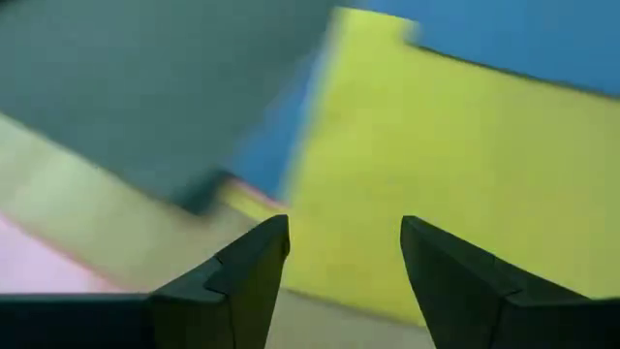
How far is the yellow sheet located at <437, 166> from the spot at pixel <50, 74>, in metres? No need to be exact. 0.30m
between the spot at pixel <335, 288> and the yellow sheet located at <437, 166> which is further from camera the yellow sheet located at <437, 166>
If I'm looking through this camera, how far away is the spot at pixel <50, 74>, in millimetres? 243mm
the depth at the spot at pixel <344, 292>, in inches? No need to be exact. 7in
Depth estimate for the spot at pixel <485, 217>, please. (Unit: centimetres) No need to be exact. 20cm
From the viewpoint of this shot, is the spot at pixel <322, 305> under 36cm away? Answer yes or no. yes
